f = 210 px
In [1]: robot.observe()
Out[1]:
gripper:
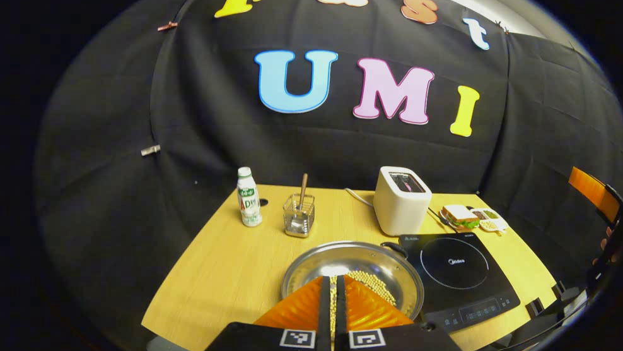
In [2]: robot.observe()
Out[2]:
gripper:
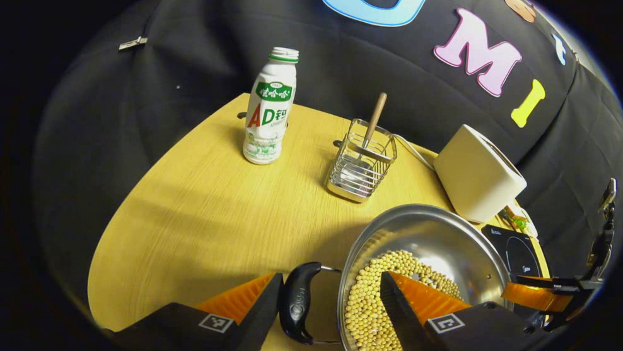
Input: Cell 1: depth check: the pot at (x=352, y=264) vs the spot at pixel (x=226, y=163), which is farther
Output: The spot at pixel (x=226, y=163).
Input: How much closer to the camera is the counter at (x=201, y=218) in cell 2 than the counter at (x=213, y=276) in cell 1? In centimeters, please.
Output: 18.0 centimetres.
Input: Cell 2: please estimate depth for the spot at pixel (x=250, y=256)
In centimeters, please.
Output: 19.8 centimetres.
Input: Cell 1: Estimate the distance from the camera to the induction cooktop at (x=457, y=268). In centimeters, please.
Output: 33.9 centimetres.
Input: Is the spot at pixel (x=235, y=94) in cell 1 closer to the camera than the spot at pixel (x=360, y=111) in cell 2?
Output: No.
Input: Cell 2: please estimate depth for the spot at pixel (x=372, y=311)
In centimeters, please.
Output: 16.4 centimetres.
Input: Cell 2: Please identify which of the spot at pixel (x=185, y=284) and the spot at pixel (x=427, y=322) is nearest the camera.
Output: The spot at pixel (x=427, y=322).
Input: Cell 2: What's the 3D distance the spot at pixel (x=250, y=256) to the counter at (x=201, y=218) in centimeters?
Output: 8.1 centimetres.
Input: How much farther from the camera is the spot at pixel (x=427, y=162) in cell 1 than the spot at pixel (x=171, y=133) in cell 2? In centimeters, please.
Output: 29.2 centimetres.
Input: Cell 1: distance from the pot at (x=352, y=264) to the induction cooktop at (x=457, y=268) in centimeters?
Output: 26.2 centimetres.
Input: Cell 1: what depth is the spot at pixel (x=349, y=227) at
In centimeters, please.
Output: 60.7 centimetres.
